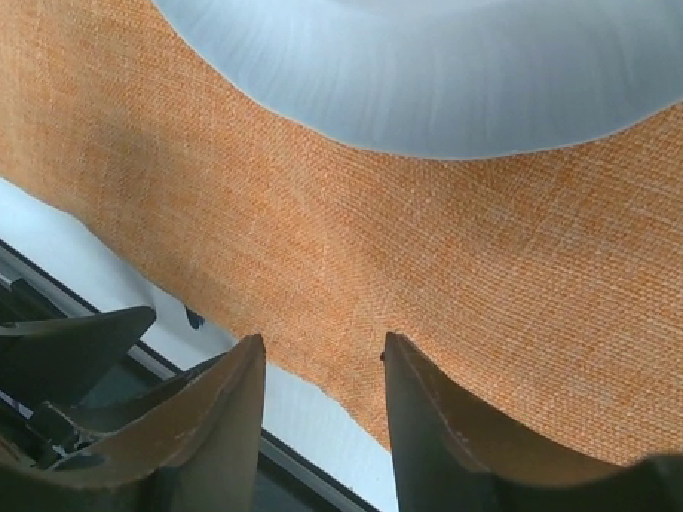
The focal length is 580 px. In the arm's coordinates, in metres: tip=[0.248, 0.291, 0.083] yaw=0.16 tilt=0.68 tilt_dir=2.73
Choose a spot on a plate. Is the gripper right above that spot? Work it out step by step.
Plate: pixel (413, 34)
Going straight down, the gripper lands at: (425, 256)
Error right in the image ≈ 0.003 m
Error up in the image ≈ 0.071 m
Image right, in the arm's axes = (cos(yaw), sin(yaw)) = (cos(0.16), sin(0.16)) = (0.987, 0.159)
Image up, in the arm's axes = (-sin(yaw), cos(yaw)) = (-0.159, 0.987)
Move = error right × image right + error up × image up = 0.003 × (0.987, 0.159) + 0.071 × (-0.159, 0.987) = (-0.008, 0.071) m
Goal = tip + move = (0.248, 0.291) + (-0.008, 0.071) = (0.240, 0.362) m
Distance to move = √((-0.008)² + 0.071²) = 0.071 m
Lined up (within 0.02 m)? 0.071 ≥ 0.02, so no
